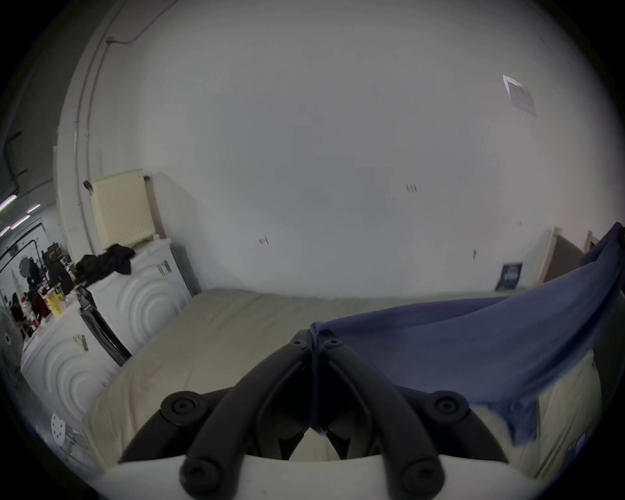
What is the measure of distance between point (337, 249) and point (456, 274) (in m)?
0.605

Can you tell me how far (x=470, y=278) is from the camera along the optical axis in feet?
2.278

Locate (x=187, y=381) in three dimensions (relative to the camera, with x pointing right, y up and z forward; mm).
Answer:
(-403, -421, 403)

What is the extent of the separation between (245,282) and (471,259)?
3.927 feet

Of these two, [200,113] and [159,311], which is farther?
[159,311]

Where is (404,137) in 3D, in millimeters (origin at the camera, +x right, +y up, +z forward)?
(333, 416, 542)

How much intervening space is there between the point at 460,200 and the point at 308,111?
70.0 centimetres

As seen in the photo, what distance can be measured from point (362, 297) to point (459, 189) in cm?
66.7

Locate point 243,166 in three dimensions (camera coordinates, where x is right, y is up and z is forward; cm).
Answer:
(-30.1, 36.6, 71.6)

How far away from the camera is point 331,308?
69.1cm

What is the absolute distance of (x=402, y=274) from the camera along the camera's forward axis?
2.564ft

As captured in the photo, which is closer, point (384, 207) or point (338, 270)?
point (384, 207)

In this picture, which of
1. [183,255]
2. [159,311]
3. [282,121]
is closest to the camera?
[282,121]

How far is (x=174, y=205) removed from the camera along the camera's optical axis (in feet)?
2.938

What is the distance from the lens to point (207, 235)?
0.932 meters

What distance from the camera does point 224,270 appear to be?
1.018 metres

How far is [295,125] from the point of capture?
1.985 ft

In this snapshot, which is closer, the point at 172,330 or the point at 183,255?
the point at 172,330

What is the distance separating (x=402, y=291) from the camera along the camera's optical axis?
809 millimetres

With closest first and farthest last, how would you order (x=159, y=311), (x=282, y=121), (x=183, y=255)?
(x=282, y=121) < (x=159, y=311) < (x=183, y=255)

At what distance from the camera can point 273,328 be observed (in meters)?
0.623

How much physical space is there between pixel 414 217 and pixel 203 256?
115.1 centimetres

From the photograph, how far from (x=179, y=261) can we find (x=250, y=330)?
0.895 meters
